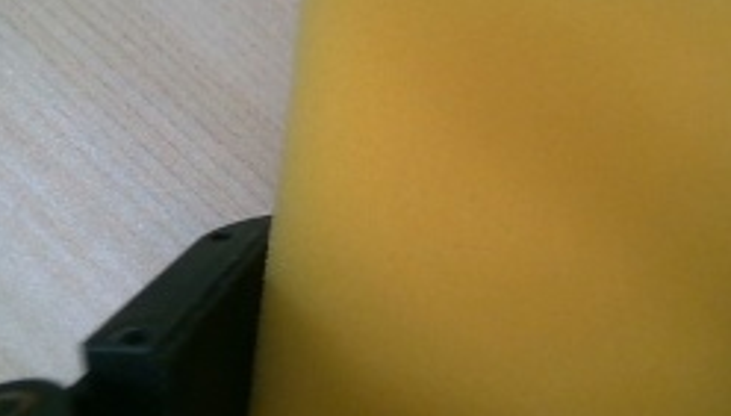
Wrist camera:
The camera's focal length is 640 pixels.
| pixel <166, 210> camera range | 12 cm. |
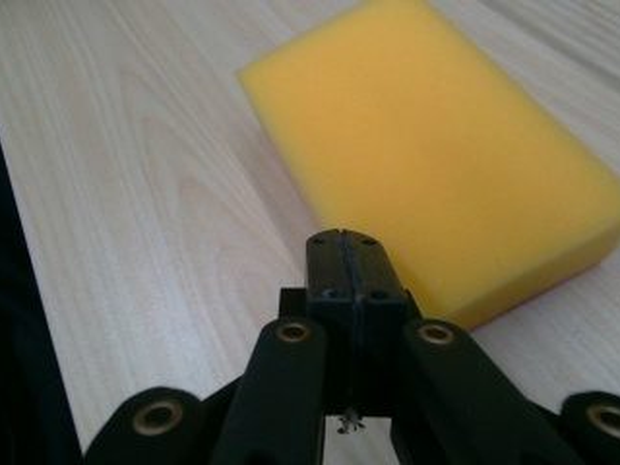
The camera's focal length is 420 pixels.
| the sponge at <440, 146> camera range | 12 cm. |
